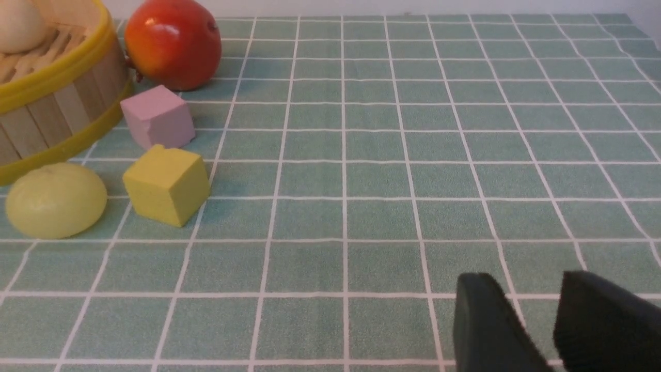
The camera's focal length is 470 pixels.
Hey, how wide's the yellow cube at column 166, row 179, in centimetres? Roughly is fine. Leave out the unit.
5
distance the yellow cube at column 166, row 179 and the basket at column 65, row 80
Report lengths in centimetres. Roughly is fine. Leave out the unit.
12
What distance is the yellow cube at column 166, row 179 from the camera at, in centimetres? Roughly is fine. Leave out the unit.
29
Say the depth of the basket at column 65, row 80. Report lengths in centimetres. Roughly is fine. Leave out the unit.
33
